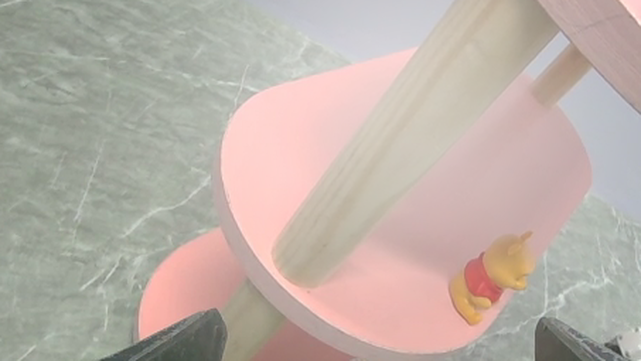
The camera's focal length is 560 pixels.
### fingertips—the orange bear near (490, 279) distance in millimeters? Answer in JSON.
{"result_mm": 141}

